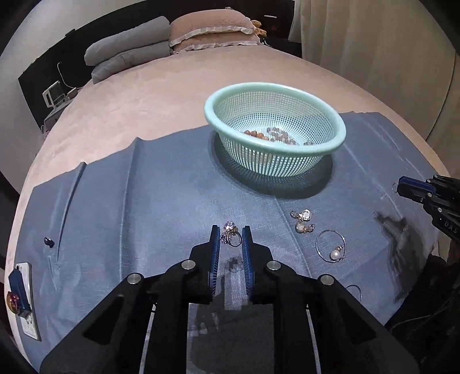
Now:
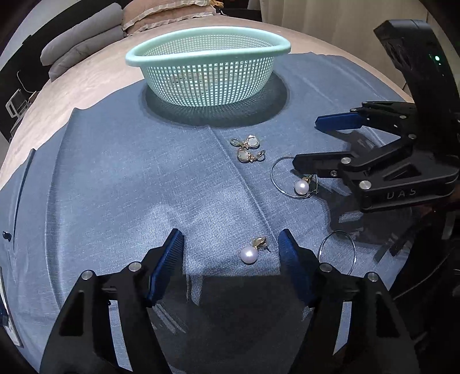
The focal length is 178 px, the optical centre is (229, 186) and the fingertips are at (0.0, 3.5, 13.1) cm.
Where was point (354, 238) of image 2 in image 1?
[363, 290]
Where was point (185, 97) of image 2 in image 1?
[256, 166]
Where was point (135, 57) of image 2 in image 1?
[216, 120]
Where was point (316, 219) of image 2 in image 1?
[340, 277]
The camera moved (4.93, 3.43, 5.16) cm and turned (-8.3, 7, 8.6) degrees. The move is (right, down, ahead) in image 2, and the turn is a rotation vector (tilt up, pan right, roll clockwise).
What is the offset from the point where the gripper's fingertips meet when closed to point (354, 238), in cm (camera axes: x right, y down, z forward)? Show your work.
In image 1: (363, 290)
Lens distortion: too large to triangulate
Depth ≈ 11.7 cm
Right of the camera ≈ 10.4 cm
Down from the camera ≈ 4.3 cm
From the fingertips = (right, down, depth) − fingertips = (10.4, 4.3, 11.7) − (0.0, 3.5, 13.1) = (10.4, 0.8, -1.4) cm
Would the fingertips close on that exact spot? no
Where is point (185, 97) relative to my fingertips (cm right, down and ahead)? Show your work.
In image 1: (256, 166)
Lens distortion: too large to triangulate
Depth ≈ 16.6 cm
Right of the camera ≈ -4.6 cm
Down from the camera ≈ -9.4 cm
From the fingertips = (right, down, depth) − fingertips = (-4.6, -9.4, 16.6) − (0.0, 3.5, 13.1) = (-4.6, -12.9, 3.5) cm
Would the fingertips close on that exact spot? no
